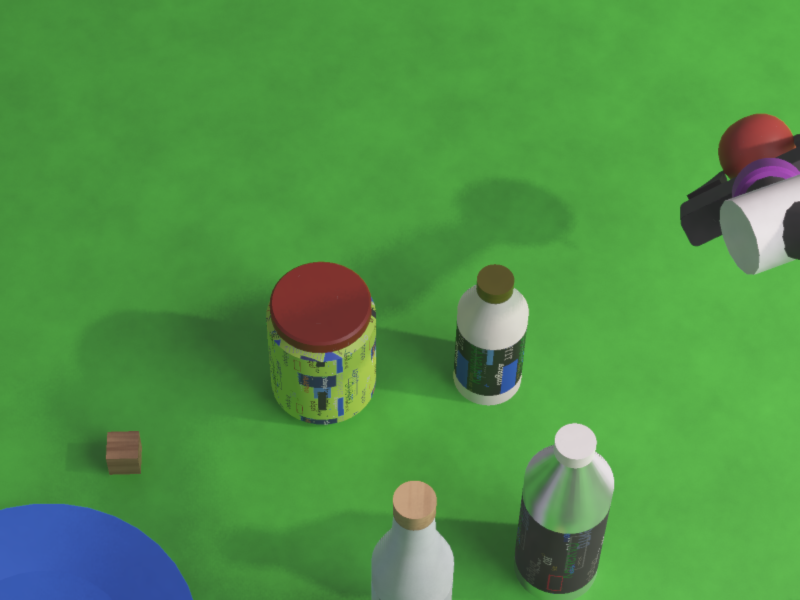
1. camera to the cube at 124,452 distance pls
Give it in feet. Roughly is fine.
5 feet.
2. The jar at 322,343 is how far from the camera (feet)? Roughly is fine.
5 feet.
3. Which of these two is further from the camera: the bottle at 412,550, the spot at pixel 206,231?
The spot at pixel 206,231.
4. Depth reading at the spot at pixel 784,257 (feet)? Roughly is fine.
4 feet.
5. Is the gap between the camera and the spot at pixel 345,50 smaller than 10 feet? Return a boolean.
True
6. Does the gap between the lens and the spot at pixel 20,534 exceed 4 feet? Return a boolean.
True
